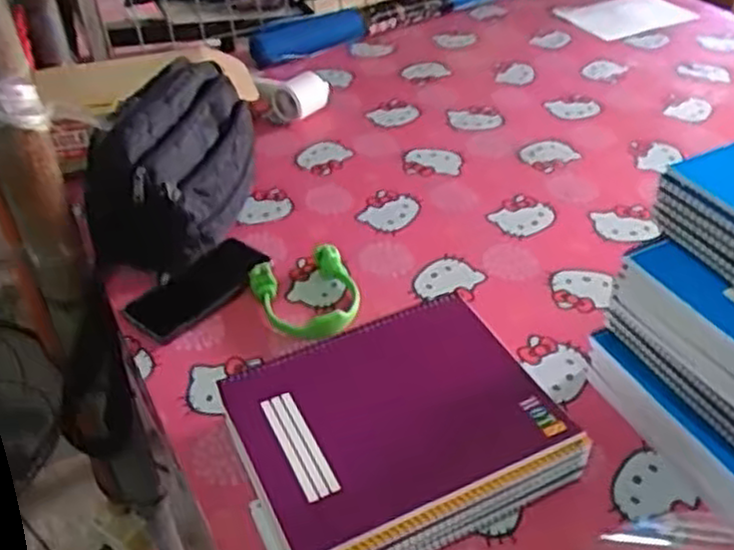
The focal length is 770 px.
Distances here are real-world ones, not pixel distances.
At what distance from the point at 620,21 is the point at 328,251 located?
88.7cm

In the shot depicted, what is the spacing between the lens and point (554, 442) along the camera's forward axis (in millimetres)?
609

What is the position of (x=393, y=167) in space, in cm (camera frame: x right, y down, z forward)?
(3.6, -14.6, 104.0)

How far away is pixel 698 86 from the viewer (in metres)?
1.204

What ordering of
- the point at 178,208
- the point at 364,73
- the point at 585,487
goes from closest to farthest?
the point at 585,487 < the point at 178,208 < the point at 364,73

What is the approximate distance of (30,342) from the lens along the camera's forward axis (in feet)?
3.090

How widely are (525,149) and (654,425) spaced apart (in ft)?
1.589

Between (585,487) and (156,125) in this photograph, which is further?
(156,125)

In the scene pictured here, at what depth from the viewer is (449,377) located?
66.4cm

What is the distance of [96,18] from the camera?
1.411 meters

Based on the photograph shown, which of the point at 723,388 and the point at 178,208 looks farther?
the point at 178,208

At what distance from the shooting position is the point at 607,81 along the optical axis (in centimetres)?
122.8

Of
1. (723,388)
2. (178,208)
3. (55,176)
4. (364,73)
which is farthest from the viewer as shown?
(364,73)

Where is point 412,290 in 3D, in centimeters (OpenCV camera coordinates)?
(5.1, 1.7, 85.3)

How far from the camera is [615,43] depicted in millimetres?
1342

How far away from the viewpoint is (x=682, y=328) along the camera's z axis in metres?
0.593

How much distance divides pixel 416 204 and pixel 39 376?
0.528 m

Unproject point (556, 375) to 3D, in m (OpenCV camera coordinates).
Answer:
(0.186, 0.098, 0.750)

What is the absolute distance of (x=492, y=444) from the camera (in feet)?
1.986

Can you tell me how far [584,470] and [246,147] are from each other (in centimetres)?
54.5

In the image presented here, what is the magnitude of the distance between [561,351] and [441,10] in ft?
2.941

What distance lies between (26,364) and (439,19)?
956mm

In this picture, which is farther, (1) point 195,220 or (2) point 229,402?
(1) point 195,220
